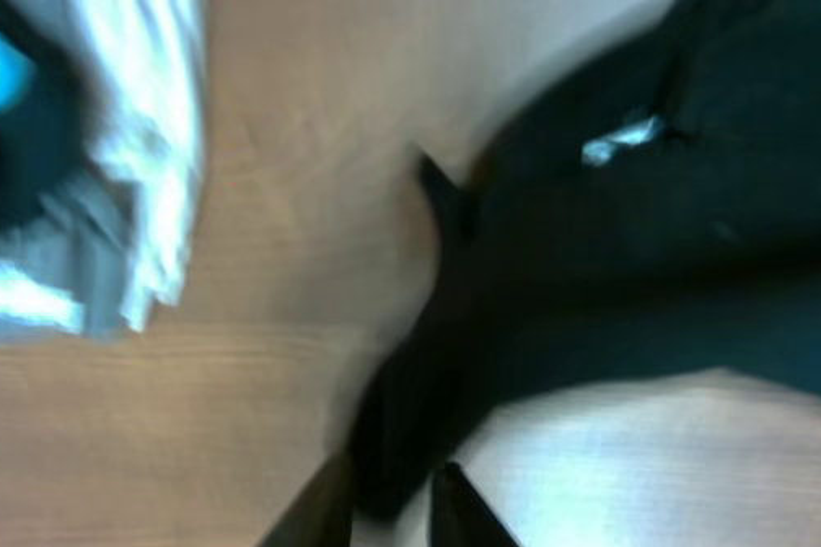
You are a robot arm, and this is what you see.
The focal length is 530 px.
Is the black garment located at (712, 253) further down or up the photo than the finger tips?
up
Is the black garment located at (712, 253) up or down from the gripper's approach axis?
down
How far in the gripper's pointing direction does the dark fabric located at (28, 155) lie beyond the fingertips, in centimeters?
17.9
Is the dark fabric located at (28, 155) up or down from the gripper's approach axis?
up
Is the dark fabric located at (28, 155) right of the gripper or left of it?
left
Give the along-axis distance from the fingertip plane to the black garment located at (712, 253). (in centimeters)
19.3
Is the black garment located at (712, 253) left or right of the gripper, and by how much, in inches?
6.7 right
